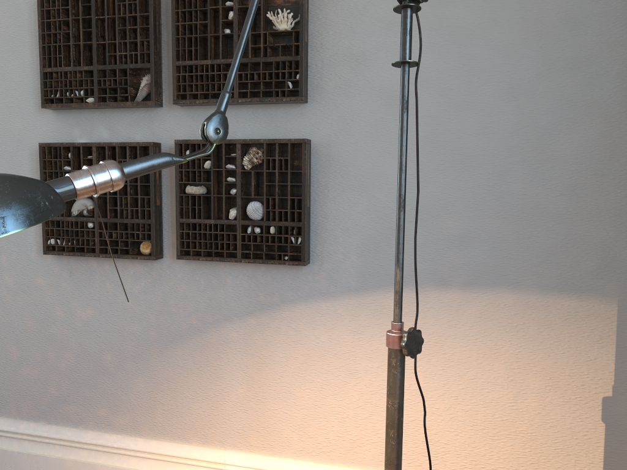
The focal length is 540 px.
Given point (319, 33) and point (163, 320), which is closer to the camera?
point (319, 33)

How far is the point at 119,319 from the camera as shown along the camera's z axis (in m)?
2.03

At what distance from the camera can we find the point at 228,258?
1.85 m

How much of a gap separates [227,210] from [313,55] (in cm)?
59

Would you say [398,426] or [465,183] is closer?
[398,426]

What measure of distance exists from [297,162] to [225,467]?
3.61 ft

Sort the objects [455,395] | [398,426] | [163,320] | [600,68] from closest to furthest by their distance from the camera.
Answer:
[398,426] < [600,68] < [455,395] < [163,320]

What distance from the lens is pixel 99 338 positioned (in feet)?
6.73

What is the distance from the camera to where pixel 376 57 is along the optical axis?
175 centimetres

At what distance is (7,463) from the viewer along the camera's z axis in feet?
6.98

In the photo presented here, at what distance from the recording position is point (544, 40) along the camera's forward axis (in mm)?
1625

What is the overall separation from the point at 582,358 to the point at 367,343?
65cm

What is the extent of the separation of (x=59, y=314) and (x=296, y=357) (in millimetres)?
955

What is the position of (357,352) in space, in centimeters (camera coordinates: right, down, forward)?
(15, 40, 181)

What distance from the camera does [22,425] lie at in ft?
7.02

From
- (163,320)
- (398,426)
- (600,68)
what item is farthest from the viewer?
(163,320)

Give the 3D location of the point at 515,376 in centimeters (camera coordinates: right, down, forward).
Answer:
(63, 45, 169)

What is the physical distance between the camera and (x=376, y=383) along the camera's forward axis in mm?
1795

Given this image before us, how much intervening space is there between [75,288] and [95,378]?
0.35m

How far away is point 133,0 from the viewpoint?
1.91 metres

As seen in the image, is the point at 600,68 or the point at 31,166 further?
the point at 31,166

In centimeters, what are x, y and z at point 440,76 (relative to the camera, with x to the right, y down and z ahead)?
(40, -49, 170)

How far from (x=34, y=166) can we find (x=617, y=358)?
213cm
